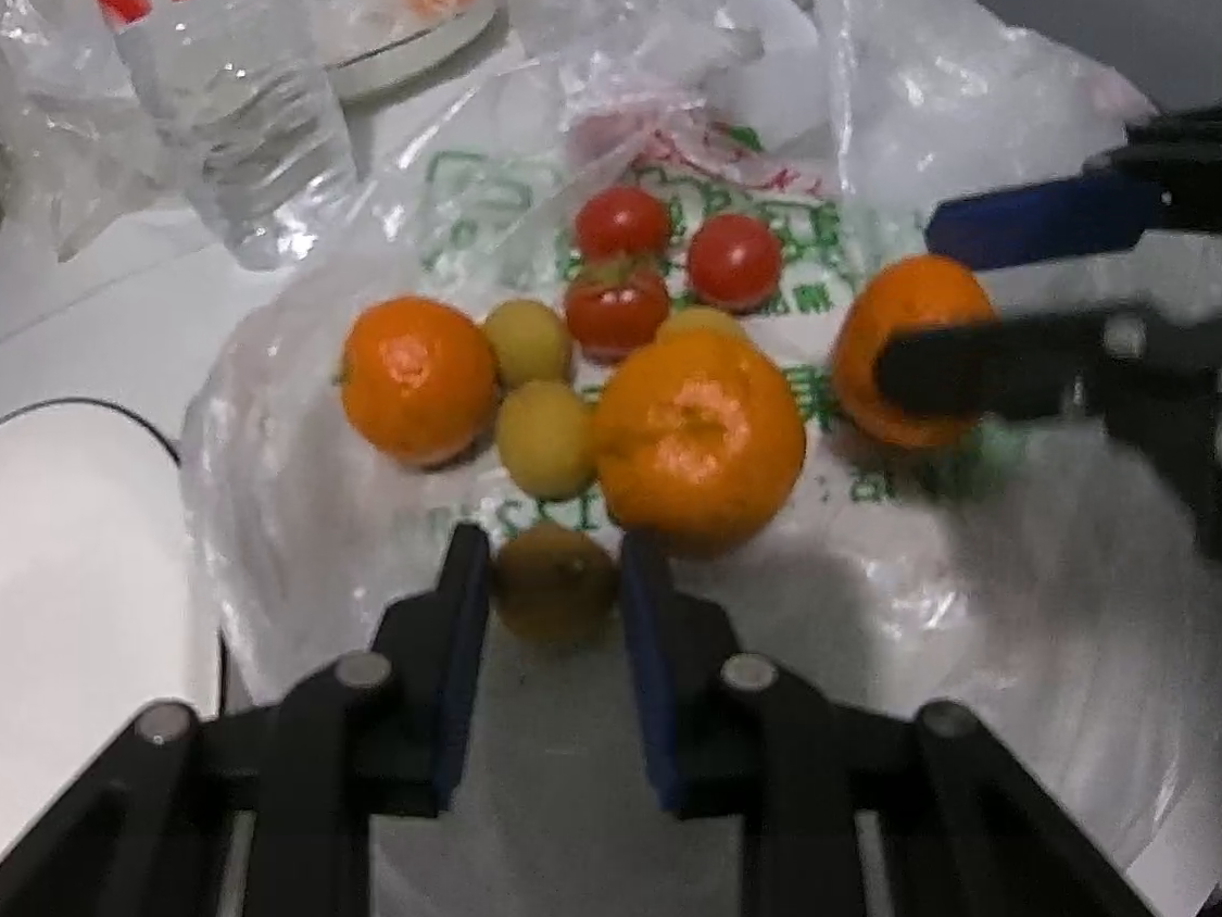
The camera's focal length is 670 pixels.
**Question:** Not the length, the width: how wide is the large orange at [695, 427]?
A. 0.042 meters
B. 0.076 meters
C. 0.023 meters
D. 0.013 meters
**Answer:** A.

